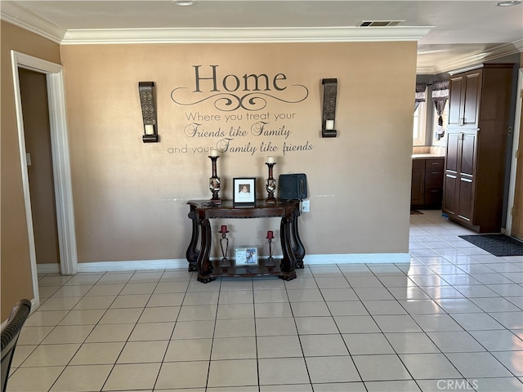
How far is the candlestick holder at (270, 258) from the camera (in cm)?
408.6
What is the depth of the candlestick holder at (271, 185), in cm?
395.9
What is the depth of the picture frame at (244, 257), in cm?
402.3
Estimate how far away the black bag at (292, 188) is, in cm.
405.9
